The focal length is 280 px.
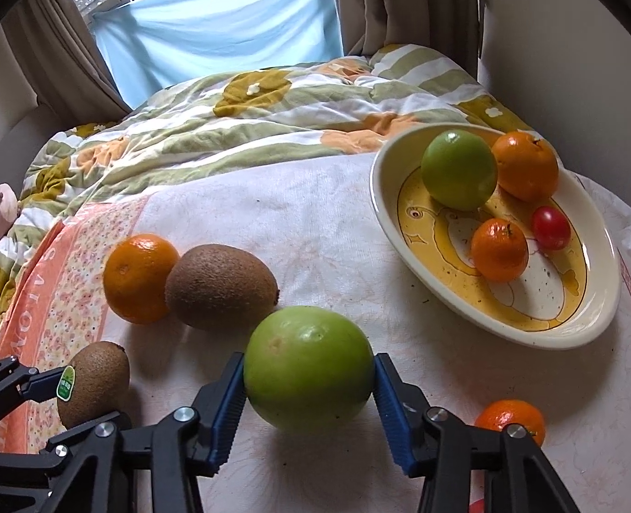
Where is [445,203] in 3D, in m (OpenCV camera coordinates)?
(0.086, -0.037, 0.171)

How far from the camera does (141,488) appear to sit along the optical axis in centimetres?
9.6

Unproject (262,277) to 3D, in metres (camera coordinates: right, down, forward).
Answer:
(-0.027, 0.010, 0.142)

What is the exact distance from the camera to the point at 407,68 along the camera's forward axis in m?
0.756

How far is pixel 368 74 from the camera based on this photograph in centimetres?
83.3

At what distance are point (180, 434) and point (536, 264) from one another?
0.695 ft

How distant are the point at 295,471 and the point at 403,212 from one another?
16.7 centimetres

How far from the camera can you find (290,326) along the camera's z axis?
0.321ft

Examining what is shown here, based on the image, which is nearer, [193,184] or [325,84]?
[193,184]

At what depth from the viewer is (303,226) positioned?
0.633 ft

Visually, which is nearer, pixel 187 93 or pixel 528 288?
pixel 528 288

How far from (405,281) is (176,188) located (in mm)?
228

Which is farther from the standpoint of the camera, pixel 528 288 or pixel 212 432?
pixel 528 288

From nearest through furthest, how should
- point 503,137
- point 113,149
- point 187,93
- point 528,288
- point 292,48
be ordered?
point 528,288 → point 503,137 → point 113,149 → point 187,93 → point 292,48

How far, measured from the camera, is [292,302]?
15.9 centimetres

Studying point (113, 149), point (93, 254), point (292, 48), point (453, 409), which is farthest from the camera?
point (292, 48)

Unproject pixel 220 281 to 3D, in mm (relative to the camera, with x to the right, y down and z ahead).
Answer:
(-46, 12, 130)

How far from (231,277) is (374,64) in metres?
1.078

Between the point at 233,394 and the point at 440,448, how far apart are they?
0.067 m

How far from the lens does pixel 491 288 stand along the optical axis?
14.2 cm

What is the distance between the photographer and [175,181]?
0.590 metres

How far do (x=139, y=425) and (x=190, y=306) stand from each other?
8.6 centimetres

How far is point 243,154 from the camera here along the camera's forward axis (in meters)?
0.563
